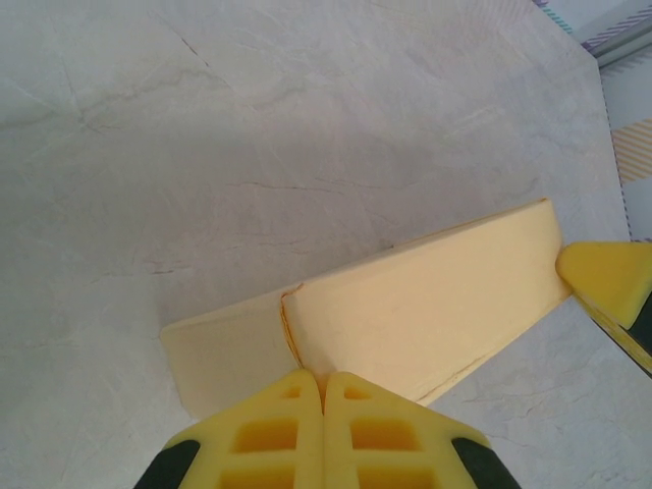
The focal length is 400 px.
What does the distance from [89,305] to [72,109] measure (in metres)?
0.08

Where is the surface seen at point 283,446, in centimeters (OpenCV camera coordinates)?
(-0.7, 3.6, 7.2)

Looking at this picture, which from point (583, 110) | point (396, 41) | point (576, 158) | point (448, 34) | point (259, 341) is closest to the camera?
point (259, 341)

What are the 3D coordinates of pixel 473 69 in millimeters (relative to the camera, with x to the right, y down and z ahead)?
(141, -163, 367)

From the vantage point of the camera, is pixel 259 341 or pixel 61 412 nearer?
pixel 259 341

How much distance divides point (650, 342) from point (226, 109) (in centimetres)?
20.7

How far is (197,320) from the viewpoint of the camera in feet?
0.47

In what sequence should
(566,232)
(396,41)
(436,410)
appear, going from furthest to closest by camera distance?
(566,232) > (396,41) > (436,410)

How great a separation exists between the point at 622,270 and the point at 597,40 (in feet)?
2.10

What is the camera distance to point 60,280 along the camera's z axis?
0.15 meters

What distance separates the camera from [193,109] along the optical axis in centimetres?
19.6

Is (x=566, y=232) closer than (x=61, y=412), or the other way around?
(x=61, y=412)

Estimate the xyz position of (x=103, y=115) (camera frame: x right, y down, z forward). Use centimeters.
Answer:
(-9.3, -5.6, 17.1)

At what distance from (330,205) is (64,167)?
133 mm

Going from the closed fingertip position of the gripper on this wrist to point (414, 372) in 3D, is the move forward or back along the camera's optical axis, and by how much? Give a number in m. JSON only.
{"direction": "forward", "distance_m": 0.019}

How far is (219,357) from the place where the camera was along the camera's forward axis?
0.13 meters

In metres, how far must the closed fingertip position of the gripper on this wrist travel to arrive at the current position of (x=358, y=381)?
0.01

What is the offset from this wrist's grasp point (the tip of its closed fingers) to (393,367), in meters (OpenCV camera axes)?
(0.019, -0.003, 0.014)

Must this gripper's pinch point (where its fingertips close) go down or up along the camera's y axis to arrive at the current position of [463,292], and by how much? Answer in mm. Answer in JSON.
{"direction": "up", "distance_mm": 20}

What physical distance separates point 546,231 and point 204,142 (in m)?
0.16

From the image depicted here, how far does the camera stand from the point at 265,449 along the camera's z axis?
0.236 ft

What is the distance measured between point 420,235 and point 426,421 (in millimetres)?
219

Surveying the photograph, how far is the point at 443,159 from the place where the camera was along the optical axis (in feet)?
1.02

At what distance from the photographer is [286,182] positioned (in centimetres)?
22.0

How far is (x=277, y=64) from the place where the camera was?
0.763 feet

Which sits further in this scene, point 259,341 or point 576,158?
point 576,158

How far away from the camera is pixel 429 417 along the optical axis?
0.229ft
